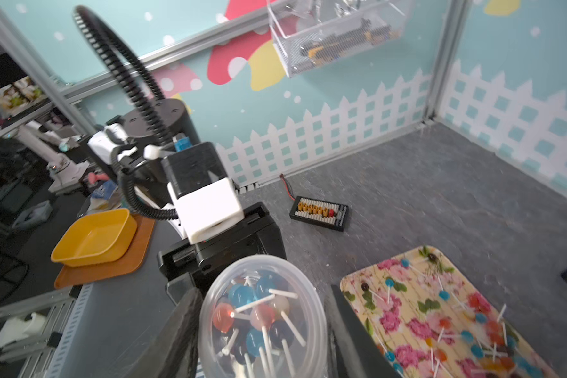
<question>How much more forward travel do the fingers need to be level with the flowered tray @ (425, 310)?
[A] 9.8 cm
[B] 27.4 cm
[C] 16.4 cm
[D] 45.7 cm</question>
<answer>[C]</answer>
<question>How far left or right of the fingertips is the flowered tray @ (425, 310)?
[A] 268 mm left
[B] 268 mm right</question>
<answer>[B]</answer>
